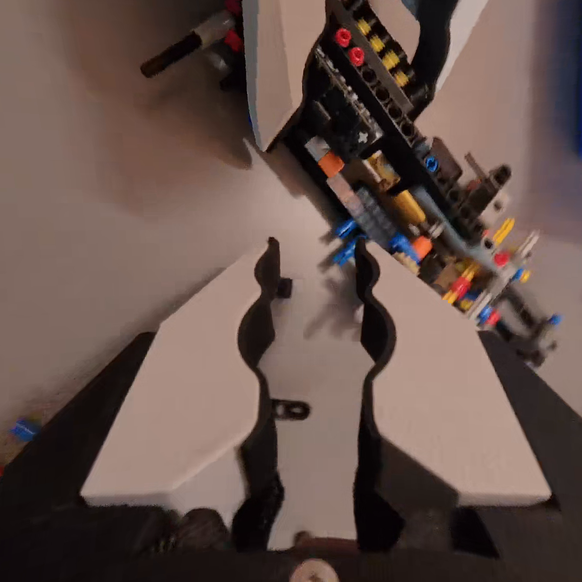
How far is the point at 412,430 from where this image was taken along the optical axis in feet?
0.23

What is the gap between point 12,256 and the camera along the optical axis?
15.3cm

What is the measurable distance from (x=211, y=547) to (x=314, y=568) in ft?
0.05

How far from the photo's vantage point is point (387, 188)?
0.567ft

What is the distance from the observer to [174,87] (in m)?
0.17

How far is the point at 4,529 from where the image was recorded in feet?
0.20

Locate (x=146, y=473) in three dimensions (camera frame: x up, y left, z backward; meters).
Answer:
(-0.027, 0.021, -0.067)

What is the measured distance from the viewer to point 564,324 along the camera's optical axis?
0.750ft

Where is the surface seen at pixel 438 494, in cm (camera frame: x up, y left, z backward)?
(-3.0, -2.2, -6.4)

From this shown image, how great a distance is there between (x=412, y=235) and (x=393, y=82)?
0.06 m

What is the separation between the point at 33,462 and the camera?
70mm

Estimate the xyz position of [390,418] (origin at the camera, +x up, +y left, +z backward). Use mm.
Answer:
(-22, -18, -74)

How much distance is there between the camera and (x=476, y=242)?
0.17m

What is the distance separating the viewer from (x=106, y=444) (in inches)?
2.84
